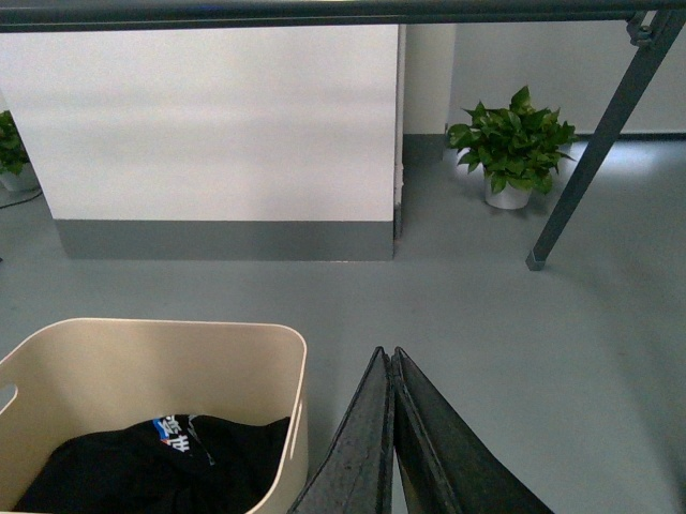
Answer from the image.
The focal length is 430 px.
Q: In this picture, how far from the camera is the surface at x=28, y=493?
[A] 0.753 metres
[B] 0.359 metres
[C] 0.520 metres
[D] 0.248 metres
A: C
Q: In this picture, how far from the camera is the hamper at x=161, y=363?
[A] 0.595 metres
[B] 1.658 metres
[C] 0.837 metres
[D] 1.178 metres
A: A
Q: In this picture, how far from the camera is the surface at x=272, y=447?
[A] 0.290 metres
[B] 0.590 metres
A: B
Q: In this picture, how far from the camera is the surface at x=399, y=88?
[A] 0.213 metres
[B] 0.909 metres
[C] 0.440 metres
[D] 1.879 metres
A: B
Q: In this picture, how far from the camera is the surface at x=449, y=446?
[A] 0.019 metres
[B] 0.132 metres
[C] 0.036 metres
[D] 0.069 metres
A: D
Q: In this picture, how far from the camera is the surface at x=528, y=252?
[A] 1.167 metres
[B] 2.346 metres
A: A
